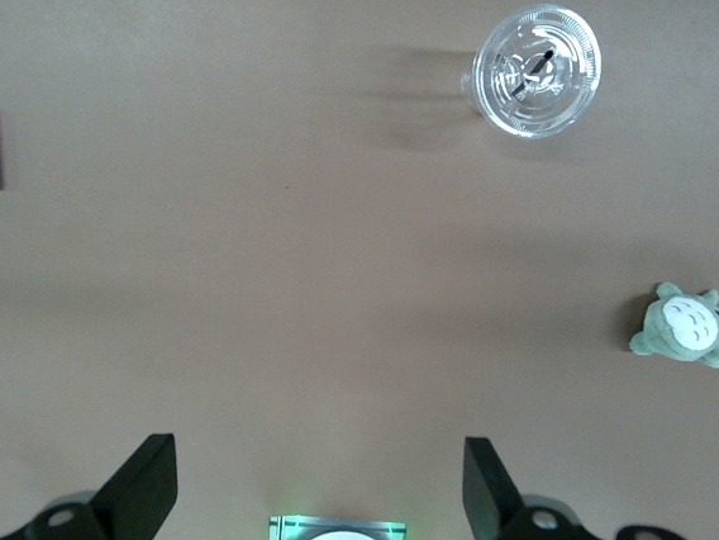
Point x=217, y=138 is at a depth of 0.529 metres.
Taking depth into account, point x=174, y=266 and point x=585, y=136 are 0.490 metres apart.
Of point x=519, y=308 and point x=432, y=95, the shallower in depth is point x=432, y=95.
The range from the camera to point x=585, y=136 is 0.538 metres.
